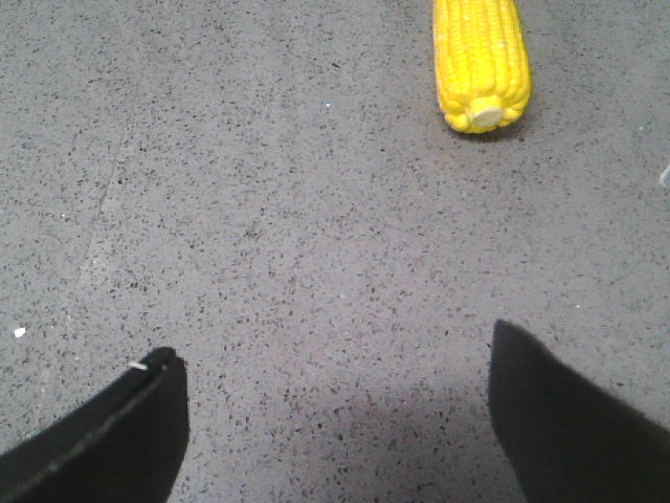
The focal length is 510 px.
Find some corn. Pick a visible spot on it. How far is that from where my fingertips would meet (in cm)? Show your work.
Where the fingertips would meet: at (344, 380), depth ~ 11.7 cm
Corn: at (483, 73), depth ~ 27.5 cm
Ahead = object depth - fingertip depth = 27.5 - 11.7 = 15.8 cm
Right of the fingertips ~ 7.7 cm
Down from the fingertips ~ -12.0 cm
Distance = sqrt(ahead**2 + right**2 + down**2) = sqrt(15.8**2 + 7.7**2 + (-12.0)**2) = 21.3 cm
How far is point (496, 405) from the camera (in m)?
0.12
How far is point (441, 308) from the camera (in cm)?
25.6
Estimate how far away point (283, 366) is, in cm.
24.2
